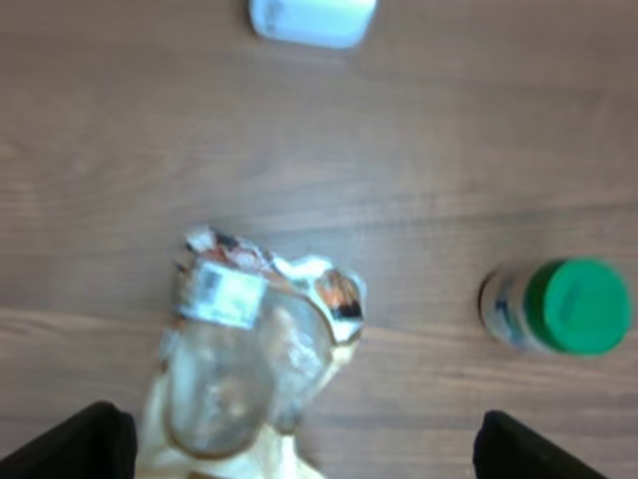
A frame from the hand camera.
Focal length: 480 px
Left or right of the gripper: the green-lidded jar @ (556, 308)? right
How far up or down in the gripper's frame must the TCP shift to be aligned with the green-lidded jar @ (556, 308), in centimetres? 9.1 cm down
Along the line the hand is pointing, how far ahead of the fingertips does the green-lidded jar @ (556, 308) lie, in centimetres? 19.6 cm
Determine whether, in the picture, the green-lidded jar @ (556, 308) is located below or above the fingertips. above
